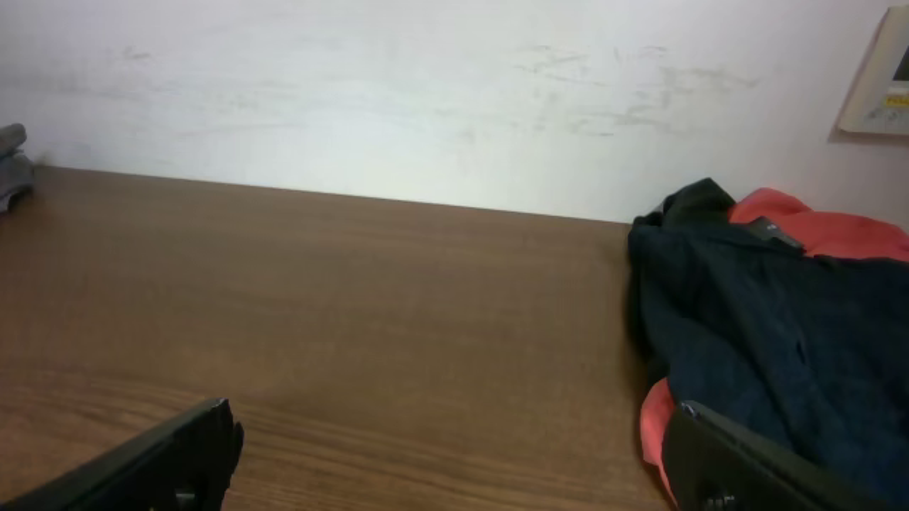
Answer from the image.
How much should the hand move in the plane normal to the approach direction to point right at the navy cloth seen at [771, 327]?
right 23.2 cm / down 11.5 cm
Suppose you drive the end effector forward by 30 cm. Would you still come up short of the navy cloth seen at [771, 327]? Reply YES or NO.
NO
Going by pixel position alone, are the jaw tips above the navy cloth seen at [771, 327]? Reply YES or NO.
NO
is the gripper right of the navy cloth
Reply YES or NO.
NO
